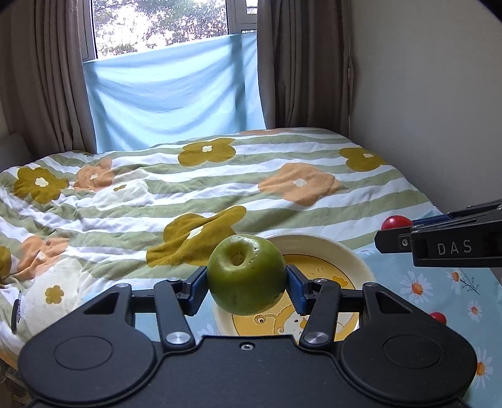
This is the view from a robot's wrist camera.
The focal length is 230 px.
Q1. Width of the green apple please. Use centimeters.
A1. To fit around the green apple, the fingers should spread 4.6 cm.

Q2. Roughly how far is the green apple at pixel (246, 275) from the cream bowl at pixel (361, 267) in the actual scene in centimeters?
A2. From the green apple to the cream bowl it is 21.6 cm.

Q3. How far back from the lens is the cream bowl in centimeters?
A3. The depth of the cream bowl is 27.4 cm.

Q4. Which is further into the scene, the light blue daisy cloth or the green apple?
A4. Out of the light blue daisy cloth and the green apple, the one further from the camera is the light blue daisy cloth.

